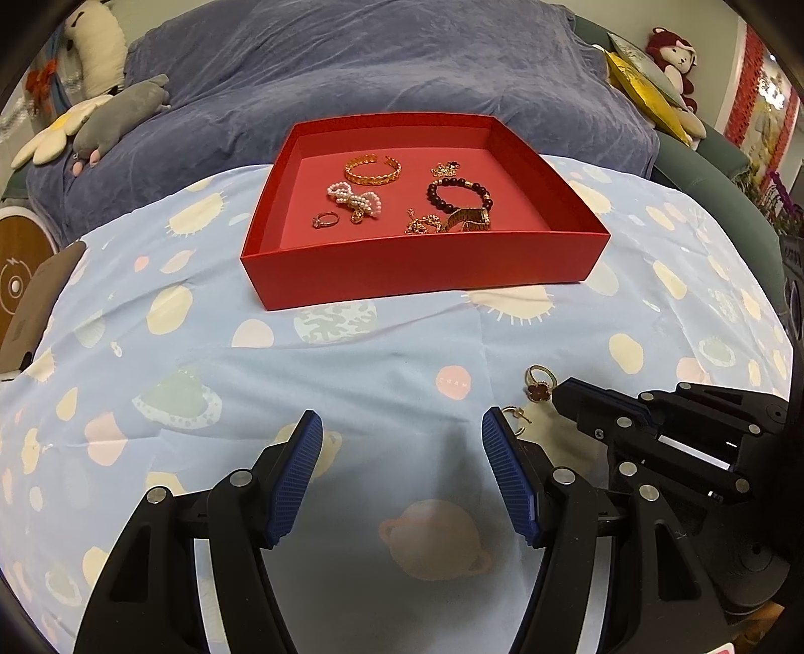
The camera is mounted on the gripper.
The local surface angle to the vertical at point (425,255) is 1°.
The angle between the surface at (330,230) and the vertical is 87°.
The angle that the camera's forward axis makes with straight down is 35°.
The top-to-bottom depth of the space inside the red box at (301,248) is 4.6 cm.
